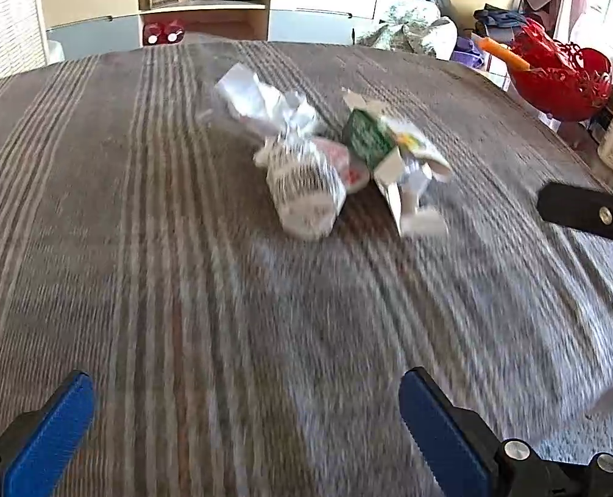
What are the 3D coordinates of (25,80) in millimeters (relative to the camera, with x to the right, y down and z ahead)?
(-337, -220, 335)

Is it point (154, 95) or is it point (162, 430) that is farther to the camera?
point (154, 95)

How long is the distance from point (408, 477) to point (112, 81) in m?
0.42

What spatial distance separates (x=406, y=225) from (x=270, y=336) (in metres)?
0.11

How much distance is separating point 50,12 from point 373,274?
59.08 inches

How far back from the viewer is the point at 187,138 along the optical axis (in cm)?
26.1

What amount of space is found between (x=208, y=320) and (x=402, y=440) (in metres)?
0.10

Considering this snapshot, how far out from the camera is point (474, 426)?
7.9 cm

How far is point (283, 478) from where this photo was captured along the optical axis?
12.0 cm

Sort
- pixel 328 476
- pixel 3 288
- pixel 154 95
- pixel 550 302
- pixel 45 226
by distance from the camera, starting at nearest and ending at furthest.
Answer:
pixel 328 476, pixel 3 288, pixel 45 226, pixel 550 302, pixel 154 95

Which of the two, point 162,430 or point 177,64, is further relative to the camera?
point 177,64

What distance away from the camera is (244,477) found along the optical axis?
11.8cm

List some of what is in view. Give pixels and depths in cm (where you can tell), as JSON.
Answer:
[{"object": "red basket", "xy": [559, 79]}, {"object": "grey striped tablecloth", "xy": [127, 271], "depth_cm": 17.2}]

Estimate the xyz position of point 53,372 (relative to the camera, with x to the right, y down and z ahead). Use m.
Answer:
(-0.107, 0.053, 0.127)

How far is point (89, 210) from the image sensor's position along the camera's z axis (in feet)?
0.65

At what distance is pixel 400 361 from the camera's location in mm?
163

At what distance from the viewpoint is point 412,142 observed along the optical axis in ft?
0.73

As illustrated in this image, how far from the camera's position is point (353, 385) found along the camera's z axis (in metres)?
0.15
